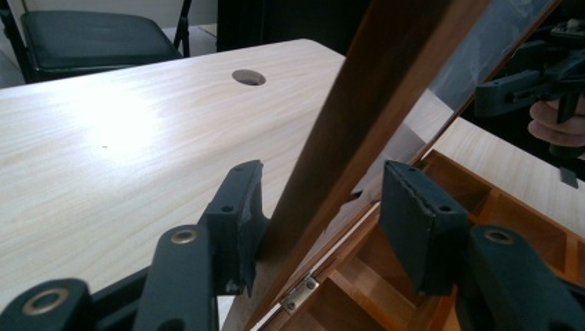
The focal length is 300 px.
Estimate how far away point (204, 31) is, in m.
1.844
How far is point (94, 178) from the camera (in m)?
0.246
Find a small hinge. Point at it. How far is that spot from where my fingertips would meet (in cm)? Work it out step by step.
Where the fingertips would meet: pixel (318, 185), depth ≈ 11.4 cm
Small hinge: pixel (300, 294), depth ≈ 16.1 cm
Forward = object depth - fingertip depth = 16.1 - 11.4 = 4.7 cm
Right of the fingertips ≈ -0.6 cm
Down from the fingertips ≈ 6.2 cm
Straight-line distance = sqrt(forward^2 + right^2 + down^2) = sqrt(4.7^2 + (-0.6)^2 + 6.2^2) = 7.8 cm
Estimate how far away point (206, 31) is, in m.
1.851
